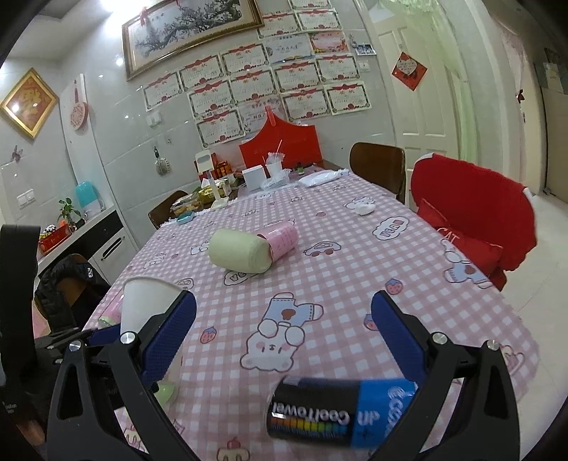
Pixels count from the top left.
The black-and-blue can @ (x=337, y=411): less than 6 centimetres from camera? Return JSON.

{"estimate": false}

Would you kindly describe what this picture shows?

The picture shows a gripper reaching over a long dining table in a home, with several containers on the table, chairs around it, and framed art and rows of certificates on the wall behind.

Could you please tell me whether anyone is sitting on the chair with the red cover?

No, that chair is empty.

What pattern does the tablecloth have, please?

The tablecloth has a checked pattern with cartoon characters and strawberries printed on it.

